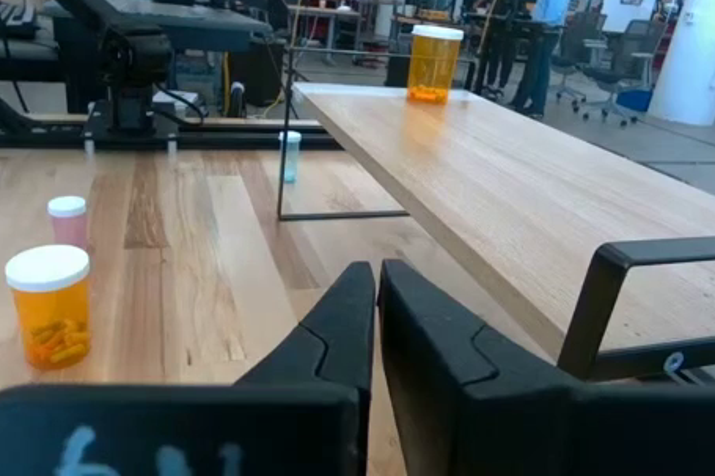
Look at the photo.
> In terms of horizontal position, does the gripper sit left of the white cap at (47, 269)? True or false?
false
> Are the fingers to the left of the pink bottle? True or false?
false
